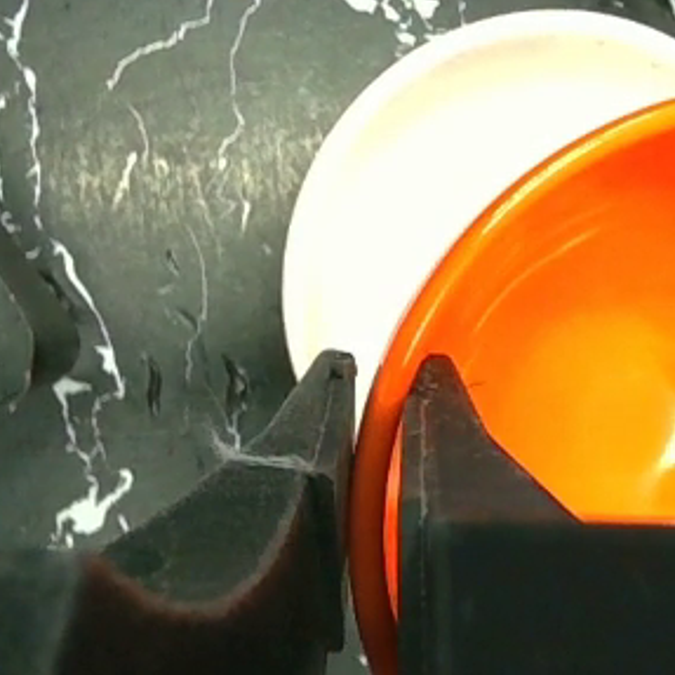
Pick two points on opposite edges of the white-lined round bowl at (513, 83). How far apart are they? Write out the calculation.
Actual size: about 10.5 cm
Edges: (283, 321), (625, 19)
Size in pixels = sqrt((625 - 283)^2 + (321 - 19)^2) = 456 px
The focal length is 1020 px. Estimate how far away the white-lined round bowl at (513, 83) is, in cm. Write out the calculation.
Depth = focal length * actual size / size in pixels = 1020 * 10.5 / 456 = 23.5 cm
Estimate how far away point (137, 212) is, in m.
0.272
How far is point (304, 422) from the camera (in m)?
0.114
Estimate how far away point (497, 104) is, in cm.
23.5
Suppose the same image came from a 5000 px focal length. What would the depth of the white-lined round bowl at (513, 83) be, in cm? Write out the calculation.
Depth = focal length * actual size / size in pixels = 5000 * 10.5 / 456 = 115.1 cm
